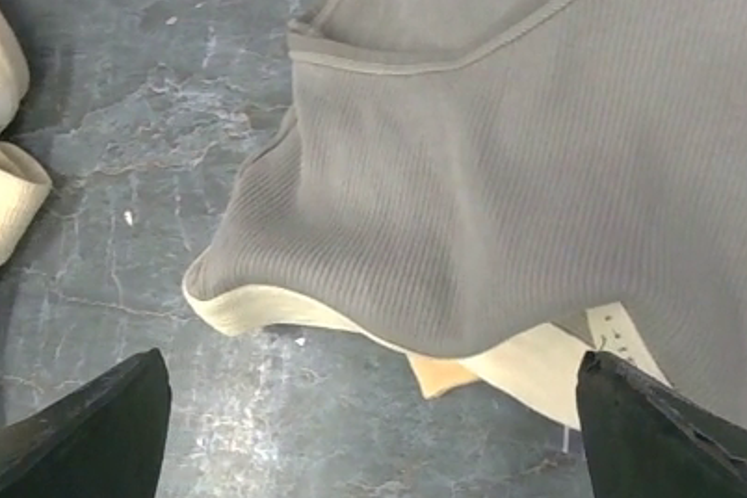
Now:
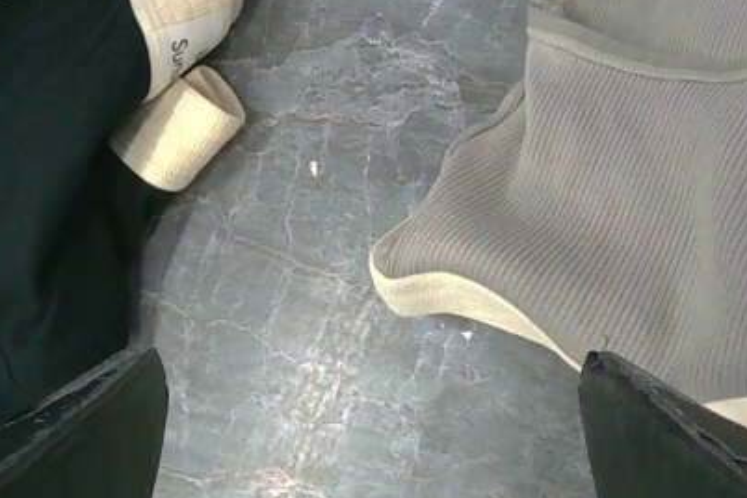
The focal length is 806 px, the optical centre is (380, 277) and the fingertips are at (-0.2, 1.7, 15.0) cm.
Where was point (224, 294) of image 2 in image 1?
[67, 355]
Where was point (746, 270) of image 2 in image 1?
[500, 224]
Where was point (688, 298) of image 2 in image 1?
[459, 259]
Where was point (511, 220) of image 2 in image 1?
[301, 224]
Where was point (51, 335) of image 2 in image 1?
out of view
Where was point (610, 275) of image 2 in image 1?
[392, 254]
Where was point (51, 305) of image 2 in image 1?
out of view
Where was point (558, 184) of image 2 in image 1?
[337, 185]
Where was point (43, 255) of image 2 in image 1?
out of view
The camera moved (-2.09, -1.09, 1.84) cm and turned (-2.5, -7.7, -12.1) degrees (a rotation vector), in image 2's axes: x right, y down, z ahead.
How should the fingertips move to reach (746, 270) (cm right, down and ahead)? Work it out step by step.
Same point in image 1: (500, 224)
Lens distortion: small
With the camera's turn undone = (500, 224) rotated by (2.5, 7.7, 12.1) degrees = (626, 226)
Disparity in x = 626 - 746 = -120 px
Pixels from centre = 626 - 380 = 246 px
Depth = (focal length * move right - pixels from centre * move ahead) / disparity = (806 * (-2.09) - 246 * 1.84) / (-120) = (-1684.54 - 452.64) / (-120) = -2137.18 / (-120) = 17.8 cm
Right of the camera = (x - centre x) * depth / focal length = (746 - 380) * 17.8 / 806 = 8.1 cm
Down from the camera = (y - centre y) * depth / focal length = (270 - 277) * 17.8 / 806 = -0.2 cm
Offset = (right, down, depth) - fingertips = (8.1, -0.2, 17.8) - (-0.2, 1.7, 15.0) = (8.3, -1.9, 2.8) cm
Would closing now pinch that exact spot? no
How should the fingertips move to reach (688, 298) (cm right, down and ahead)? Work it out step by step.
Same point in image 1: (459, 259)
Lens distortion: small
With the camera's turn undone = (459, 259) rotated by (2.5, 7.7, 12.1) degrees = (576, 252)
Disparity in x = 576 - 688 = -112 px
Pixels from centre = 576 - 380 = 196 px
Depth = (focal length * move right - pixels from centre * move ahead) / disparity = (806 * (-2.09) - 196 * 1.84) / (-112) = (-1684.54 - 360.64) / (-112) = -2045.18 / (-112) = 18.3 cm
Right of the camera = (x - centre x) * depth / focal length = (688 - 380) * 18.3 / 806 = 7.0 cm
Down from the camera = (y - centre y) * depth / focal length = (298 - 277) * 18.3 / 806 = 0.5 cm
Offset = (right, down, depth) - fingertips = (7.0, 0.5, 18.3) - (-0.2, 1.7, 15.0) = (7.2, -1.2, 3.3) cm
Would closing now pinch that exact spot? no
